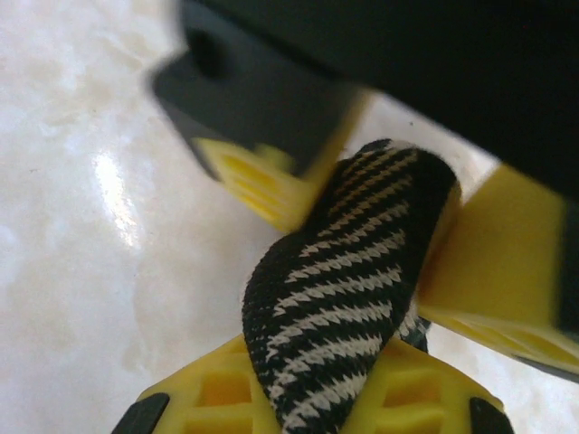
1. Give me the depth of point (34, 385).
Point (34, 385) sits about 3.6 inches away.
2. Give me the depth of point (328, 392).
Point (328, 392) sits about 2.2 inches away.
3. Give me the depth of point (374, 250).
Point (374, 250) sits about 2.5 inches away.
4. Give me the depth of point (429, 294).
Point (429, 294) sits about 2.9 inches away.
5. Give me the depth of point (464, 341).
Point (464, 341) sits about 5.4 inches away.
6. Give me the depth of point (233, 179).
Point (233, 179) sits about 2.7 inches away.
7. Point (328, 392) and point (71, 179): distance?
roughly 3.9 inches
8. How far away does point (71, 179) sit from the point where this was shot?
I'd estimate 4.3 inches.
